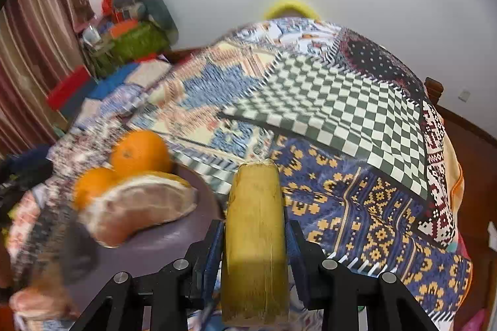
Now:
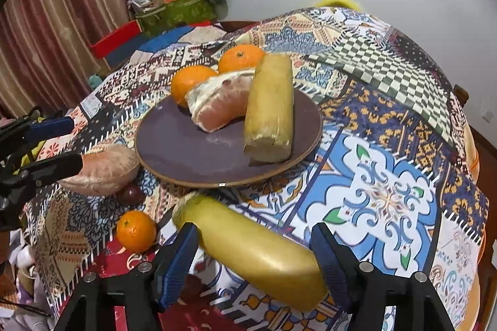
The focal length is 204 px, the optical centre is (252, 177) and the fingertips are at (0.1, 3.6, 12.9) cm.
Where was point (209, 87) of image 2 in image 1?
[97, 209]
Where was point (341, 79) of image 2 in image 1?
[264, 138]
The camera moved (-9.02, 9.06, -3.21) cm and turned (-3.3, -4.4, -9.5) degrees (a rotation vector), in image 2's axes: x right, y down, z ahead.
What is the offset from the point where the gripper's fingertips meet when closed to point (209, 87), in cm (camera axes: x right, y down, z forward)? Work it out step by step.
In image 1: (97, 209)
Lens distortion: too large to triangulate
Depth by eye ≈ 18.7 cm
Right of the camera ≈ -4.3 cm
Down from the camera ≈ -9.0 cm
From the fingertips = (right, down, depth) − fingertips = (-4.3, -9.0, 18.7) − (0.1, 3.6, 12.9) = (-4.4, -12.6, 5.8) cm
Between the fingers? no
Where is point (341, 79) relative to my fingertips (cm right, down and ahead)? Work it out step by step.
In image 1: (264, 138)
Lens distortion: too large to triangulate
Depth by eye ≈ 24.9 cm
Right of the camera ≈ 12.8 cm
Down from the camera ≈ -14.2 cm
From the fingertips = (right, down, depth) − fingertips = (12.8, -14.2, 24.9) − (0.1, 3.6, 12.9) = (12.7, -17.8, 12.0) cm
Between the fingers? no
